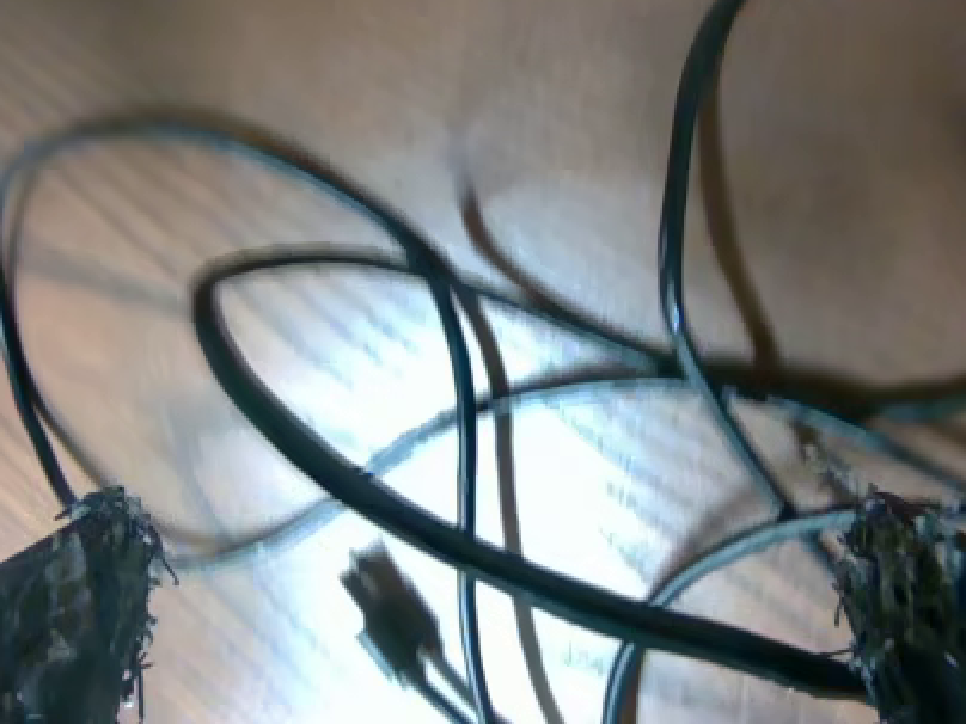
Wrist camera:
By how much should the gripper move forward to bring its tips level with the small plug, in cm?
Around 8.2 cm.
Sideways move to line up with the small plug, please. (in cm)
Left 2.1 cm.
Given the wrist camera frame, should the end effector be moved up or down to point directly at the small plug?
Down.
